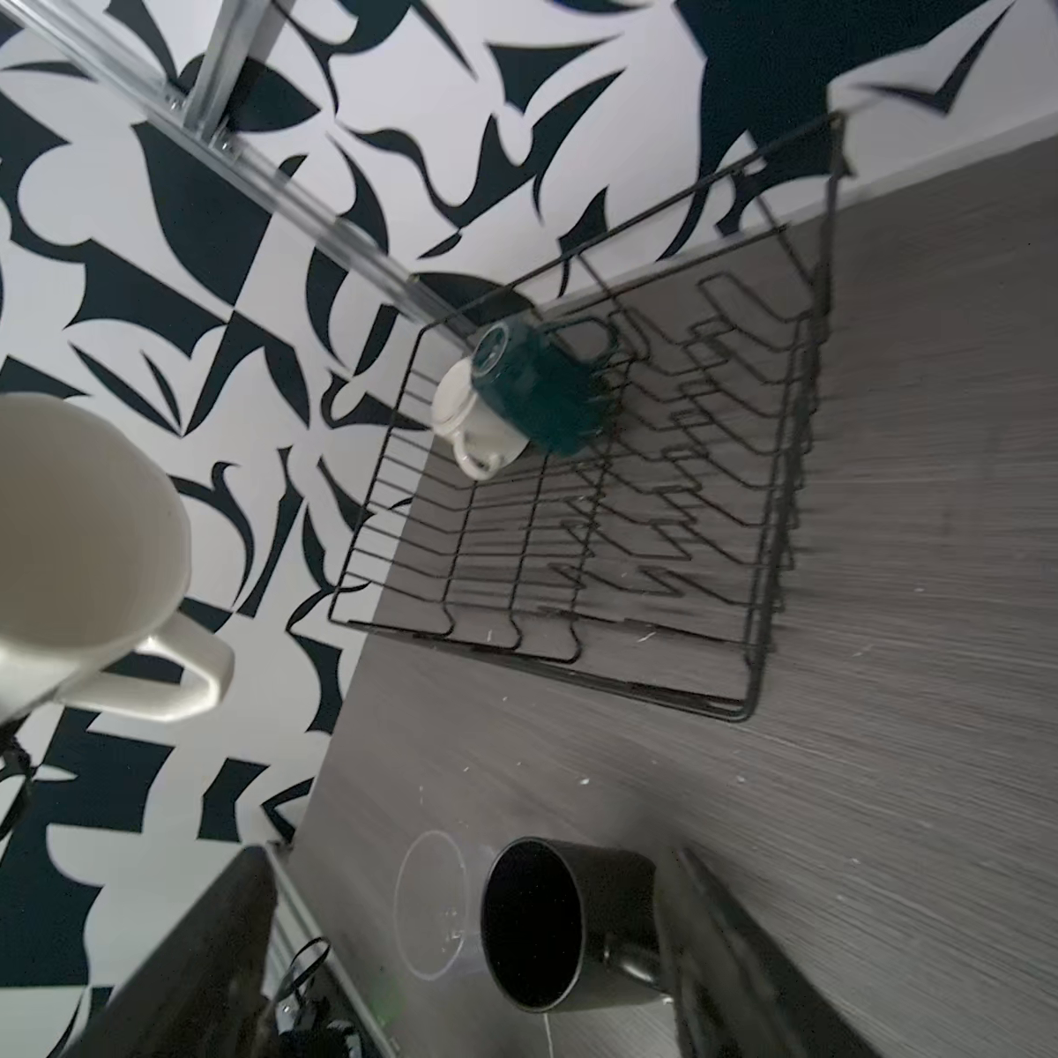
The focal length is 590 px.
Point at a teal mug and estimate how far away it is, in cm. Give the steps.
Pixel: (547, 391)
Endpoints: (473, 386), (608, 386)
Apparent size = 608 - 473 = 135 px
Actual size ~ 12.1 cm
Depth = focal length * actual size / apparent size = 590 * 12.1 / 135 = 52.9 cm
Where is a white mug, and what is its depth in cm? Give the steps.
Pixel: (31, 482)
Endpoints: (8, 395), (25, 711)
Apparent size = sqrt((25 - 8)**2 + (711 - 395)**2) = 316 px
Actual size ~ 8.7 cm
Depth = focal length * actual size / apparent size = 590 * 8.7 / 316 = 16.2 cm
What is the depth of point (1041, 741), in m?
0.273
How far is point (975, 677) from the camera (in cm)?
29.8
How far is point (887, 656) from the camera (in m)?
0.331
